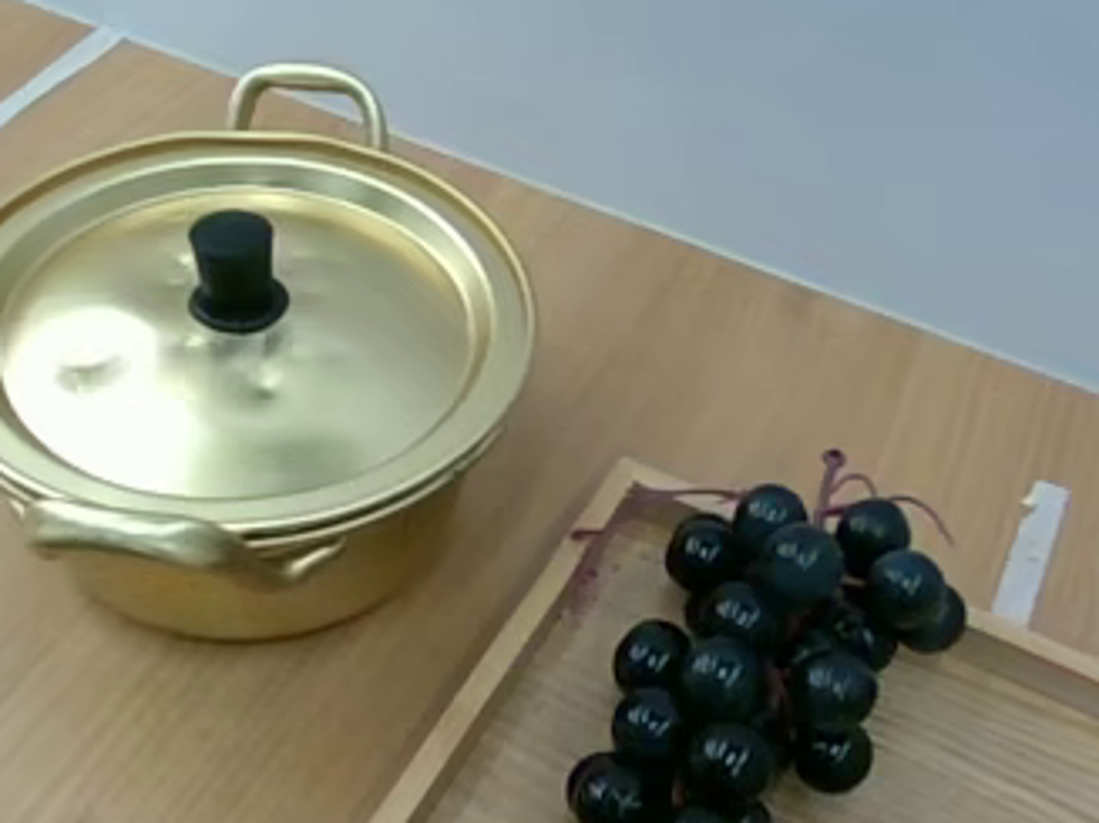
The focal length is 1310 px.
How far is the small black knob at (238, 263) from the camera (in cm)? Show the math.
True span ≈ 3.4 cm
Edges: (238, 209), (238, 334)
Apparent span = 334 − 209 = 125 px
Distance from the camera = focal length × true span ÷ apparent span = 1310 × 3.4 ÷ 125 = 35.6 cm
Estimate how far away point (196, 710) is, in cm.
37.2
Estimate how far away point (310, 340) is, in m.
0.362
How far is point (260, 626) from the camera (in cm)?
37.6
